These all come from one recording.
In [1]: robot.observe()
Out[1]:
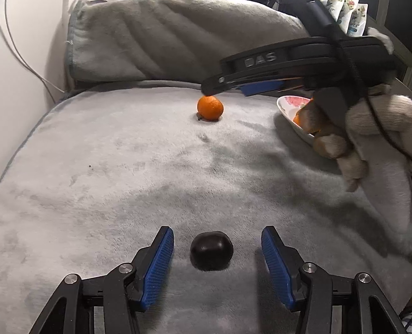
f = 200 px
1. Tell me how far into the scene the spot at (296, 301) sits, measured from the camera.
About 5.6 centimetres
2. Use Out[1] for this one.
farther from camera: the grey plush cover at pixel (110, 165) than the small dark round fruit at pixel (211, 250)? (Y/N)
Y
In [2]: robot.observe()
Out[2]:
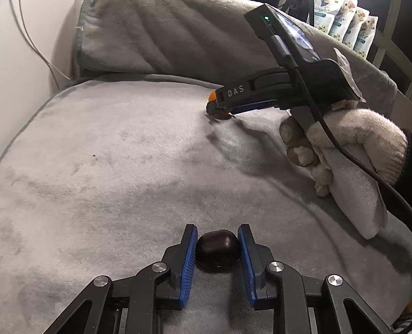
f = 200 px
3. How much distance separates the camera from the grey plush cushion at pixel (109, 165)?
About 16.7 centimetres
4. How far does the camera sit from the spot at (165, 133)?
About 22.0 centimetres
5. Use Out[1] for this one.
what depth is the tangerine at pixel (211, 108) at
About 25.9 centimetres
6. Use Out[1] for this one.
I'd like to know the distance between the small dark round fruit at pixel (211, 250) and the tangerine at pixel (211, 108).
About 19.7 centimetres
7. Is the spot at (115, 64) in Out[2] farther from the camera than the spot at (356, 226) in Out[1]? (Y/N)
Y
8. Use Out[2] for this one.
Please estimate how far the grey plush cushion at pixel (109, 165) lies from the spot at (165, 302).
About 13.9 centimetres
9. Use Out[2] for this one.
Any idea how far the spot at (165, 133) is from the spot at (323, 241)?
About 19.8 centimetres
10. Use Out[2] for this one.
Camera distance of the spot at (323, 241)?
About 13.7 centimetres
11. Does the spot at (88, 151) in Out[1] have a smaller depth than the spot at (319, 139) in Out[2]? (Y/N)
N
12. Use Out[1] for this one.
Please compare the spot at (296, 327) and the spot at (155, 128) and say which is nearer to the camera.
The spot at (296, 327)
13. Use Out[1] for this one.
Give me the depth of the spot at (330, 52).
About 9.0 centimetres
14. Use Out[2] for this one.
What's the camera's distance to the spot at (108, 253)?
About 10.7 centimetres
